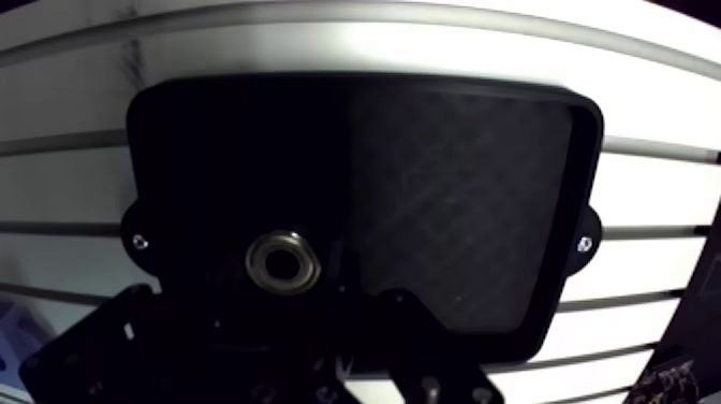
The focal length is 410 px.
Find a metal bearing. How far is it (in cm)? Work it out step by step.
Position in the image: (279, 242)
Edge pixels: (246, 263), (319, 263)
Size in pixels = 319 - 246 = 73 px
Real size ≈ 3.4 cm
Depth = focal length * real size / size in pixels = 410 * 3.4 / 73 = 19.1 cm
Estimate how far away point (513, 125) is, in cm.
16.5
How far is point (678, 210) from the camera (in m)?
0.19
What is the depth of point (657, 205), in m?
0.19
